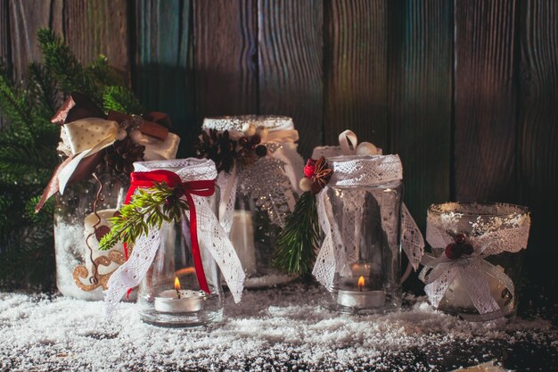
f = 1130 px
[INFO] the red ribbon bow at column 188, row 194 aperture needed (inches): 3
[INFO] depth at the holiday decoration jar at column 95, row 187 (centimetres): 98
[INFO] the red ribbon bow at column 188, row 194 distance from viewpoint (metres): 0.87
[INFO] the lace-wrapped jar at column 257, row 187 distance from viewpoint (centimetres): 99
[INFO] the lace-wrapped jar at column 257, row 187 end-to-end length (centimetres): 15
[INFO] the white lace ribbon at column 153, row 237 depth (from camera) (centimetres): 88
